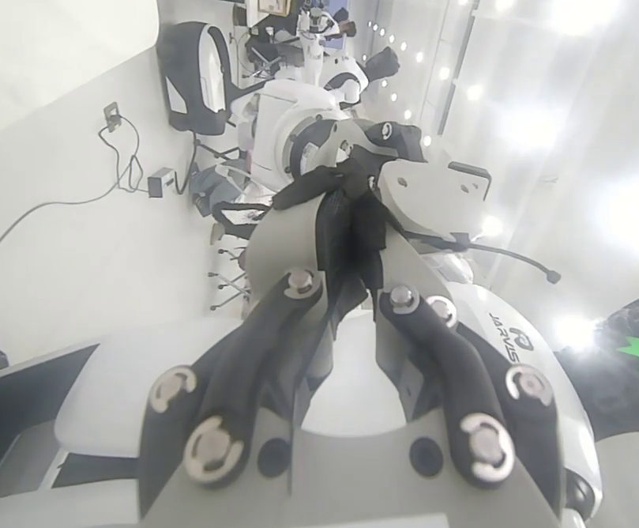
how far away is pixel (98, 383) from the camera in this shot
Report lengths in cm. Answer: Approx. 45.7 centimetres
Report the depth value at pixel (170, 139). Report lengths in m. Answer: Approx. 2.393 metres
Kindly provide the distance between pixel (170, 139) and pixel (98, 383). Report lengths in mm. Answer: Approx. 2300 millimetres
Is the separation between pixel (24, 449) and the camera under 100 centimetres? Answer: Yes
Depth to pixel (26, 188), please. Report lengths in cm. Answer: Approx. 129.2 centimetres
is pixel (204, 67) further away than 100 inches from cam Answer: No
